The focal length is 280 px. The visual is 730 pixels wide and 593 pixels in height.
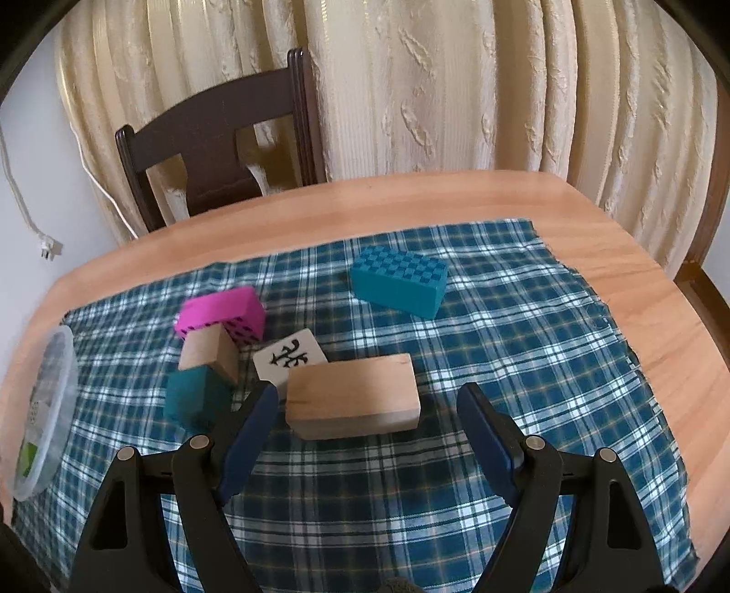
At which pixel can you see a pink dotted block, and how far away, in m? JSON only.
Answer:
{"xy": [222, 313], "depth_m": 0.165}

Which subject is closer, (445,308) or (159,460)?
(159,460)

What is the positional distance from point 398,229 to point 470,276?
9.3 centimetres

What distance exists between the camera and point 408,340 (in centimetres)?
17.2

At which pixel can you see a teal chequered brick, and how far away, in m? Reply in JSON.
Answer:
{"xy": [399, 279], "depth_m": 0.170}

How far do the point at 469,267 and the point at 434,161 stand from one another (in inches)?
17.89

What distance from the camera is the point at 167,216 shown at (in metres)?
0.521

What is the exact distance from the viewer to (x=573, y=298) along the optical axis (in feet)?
0.567

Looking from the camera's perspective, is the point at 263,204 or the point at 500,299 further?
the point at 263,204

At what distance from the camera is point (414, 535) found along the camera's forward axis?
0.093 meters

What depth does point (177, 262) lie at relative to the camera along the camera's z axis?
0.908 feet

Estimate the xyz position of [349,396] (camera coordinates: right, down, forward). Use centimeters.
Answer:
(-0.8, 3.8, 12.0)

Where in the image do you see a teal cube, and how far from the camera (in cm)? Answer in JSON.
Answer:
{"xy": [196, 402], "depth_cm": 12.1}

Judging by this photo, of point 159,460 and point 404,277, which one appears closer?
point 159,460

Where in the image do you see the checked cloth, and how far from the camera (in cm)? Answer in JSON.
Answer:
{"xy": [502, 319], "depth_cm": 17.3}

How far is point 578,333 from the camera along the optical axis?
0.500ft

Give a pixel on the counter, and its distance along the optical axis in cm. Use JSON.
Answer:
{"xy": [411, 196], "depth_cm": 31.2}

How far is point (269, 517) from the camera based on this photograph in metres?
0.103

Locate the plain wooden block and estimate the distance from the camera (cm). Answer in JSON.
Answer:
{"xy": [352, 395], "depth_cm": 12.0}

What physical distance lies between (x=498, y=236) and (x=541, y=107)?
47.5cm

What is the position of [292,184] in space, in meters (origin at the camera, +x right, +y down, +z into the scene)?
(-0.164, -0.278, 0.567)

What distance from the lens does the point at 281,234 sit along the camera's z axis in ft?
0.927

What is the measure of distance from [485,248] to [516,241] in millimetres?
37
